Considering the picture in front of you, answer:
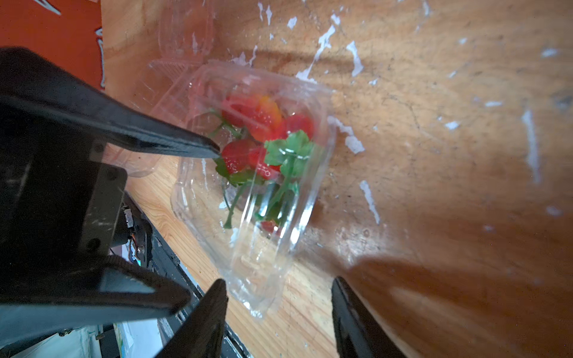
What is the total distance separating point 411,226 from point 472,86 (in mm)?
51

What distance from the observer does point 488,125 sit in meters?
0.066

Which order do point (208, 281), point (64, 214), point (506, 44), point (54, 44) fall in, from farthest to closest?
point (54, 44) > point (208, 281) > point (64, 214) > point (506, 44)

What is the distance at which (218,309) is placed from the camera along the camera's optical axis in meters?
0.082

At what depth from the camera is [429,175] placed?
0.077 m

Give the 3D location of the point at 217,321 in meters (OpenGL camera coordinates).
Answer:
(-0.026, -0.054, -0.081)

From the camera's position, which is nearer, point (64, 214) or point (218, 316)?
point (218, 316)

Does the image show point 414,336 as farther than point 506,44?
Yes

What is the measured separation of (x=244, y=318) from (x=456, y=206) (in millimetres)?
165

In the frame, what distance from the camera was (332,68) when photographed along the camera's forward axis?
3.96 inches

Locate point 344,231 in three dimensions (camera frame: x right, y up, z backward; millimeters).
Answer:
(32, -26, -102)

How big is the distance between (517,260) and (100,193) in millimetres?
189

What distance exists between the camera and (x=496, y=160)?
0.065 meters

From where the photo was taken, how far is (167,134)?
0.300 ft

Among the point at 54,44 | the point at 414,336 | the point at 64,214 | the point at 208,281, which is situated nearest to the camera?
the point at 414,336

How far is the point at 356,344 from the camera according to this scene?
6.9 centimetres

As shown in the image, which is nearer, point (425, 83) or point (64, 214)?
point (425, 83)

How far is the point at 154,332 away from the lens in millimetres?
331

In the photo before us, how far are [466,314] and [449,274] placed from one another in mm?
13

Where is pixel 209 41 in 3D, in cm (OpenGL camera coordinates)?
(-6.1, 10.7, -17.2)

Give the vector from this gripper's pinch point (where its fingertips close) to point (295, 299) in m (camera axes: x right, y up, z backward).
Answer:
(0.008, -0.022, -0.032)

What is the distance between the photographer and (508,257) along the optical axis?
0.214ft

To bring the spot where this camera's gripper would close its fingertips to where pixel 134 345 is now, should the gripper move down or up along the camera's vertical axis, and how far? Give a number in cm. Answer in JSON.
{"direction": "down", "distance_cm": 30.4}

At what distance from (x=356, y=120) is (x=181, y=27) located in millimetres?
211

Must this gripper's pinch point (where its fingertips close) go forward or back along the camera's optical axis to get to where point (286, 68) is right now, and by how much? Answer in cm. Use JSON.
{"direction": "forward", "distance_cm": 2.4}

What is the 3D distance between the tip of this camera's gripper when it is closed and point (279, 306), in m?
0.053

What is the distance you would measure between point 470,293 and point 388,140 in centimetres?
6.0
